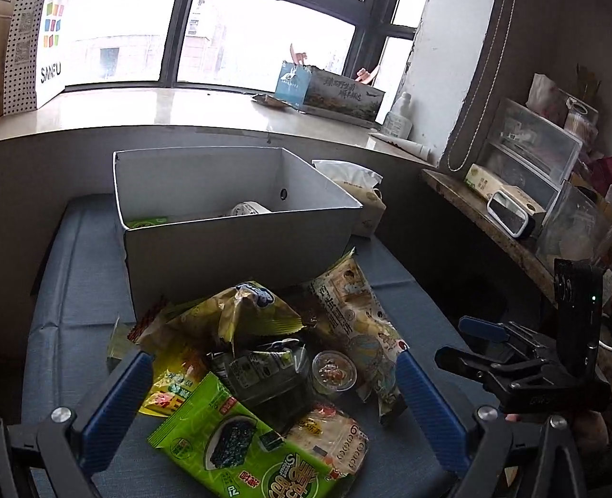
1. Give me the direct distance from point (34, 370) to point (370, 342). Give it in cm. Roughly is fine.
34cm
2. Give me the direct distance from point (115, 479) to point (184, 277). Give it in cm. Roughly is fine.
21cm
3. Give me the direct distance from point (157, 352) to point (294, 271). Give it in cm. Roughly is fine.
20cm
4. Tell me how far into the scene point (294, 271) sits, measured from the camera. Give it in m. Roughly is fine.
0.38m
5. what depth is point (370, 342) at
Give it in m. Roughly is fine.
0.27m
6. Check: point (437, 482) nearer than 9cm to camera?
nope
